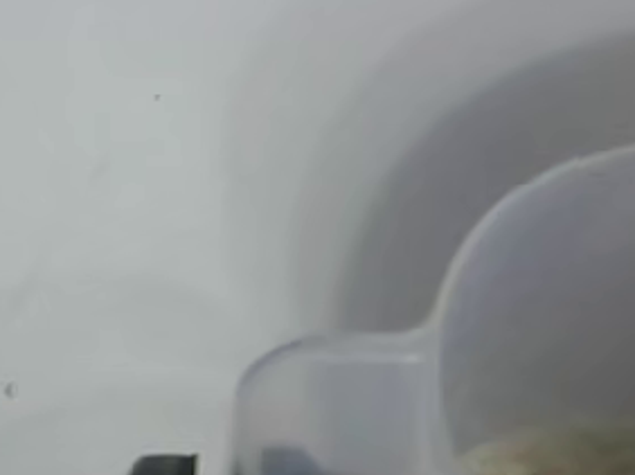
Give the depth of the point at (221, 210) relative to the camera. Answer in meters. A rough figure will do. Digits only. 0.24
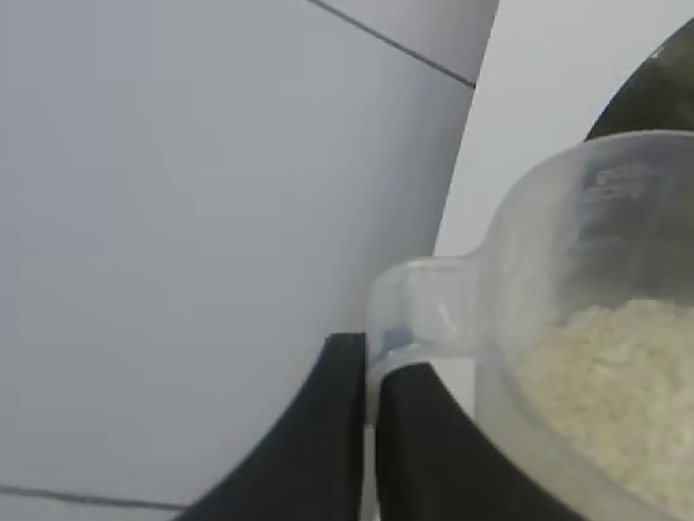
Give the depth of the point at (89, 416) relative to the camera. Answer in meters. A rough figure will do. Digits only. 0.46
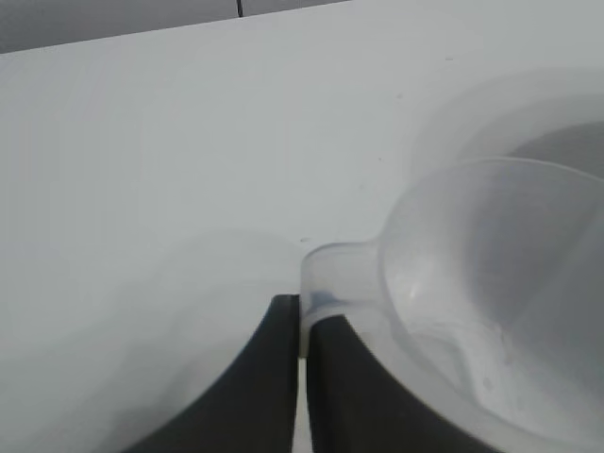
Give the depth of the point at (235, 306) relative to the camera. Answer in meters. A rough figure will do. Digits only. 0.21
